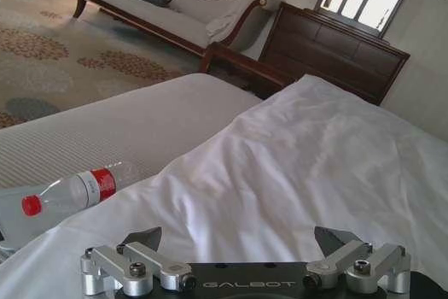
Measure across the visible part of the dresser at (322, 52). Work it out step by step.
True size: about 112.8 cm
Edges: (270, 30), (392, 82)
Size in the image = sqrt((392 - 270)^2 + (82 - 30)^2) = 133 px
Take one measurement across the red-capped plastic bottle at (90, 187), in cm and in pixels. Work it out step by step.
True size: about 21.6 cm
Edges: (23, 210), (138, 172)
Size in the image = sqrt((138 - 23)^2 + (210 - 172)^2) = 121 px
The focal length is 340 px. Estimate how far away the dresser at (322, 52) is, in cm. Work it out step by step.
Distance = focal length * true size / size in the image = 340 * 112.8 / 133 = 288.4 cm
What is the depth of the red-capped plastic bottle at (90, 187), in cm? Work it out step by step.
Distance = focal length * true size / size in the image = 340 * 21.6 / 121 = 60.7 cm
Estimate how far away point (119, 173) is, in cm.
63.7
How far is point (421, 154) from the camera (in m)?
1.094
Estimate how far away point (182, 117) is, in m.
1.115
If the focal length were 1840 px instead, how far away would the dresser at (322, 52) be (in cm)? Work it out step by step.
Distance = focal length * true size / size in the image = 1840 * 112.8 / 133 = 1560.5 cm
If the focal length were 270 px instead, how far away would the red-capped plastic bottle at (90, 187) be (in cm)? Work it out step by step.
Distance = focal length * true size / size in the image = 270 * 21.6 / 121 = 48.2 cm
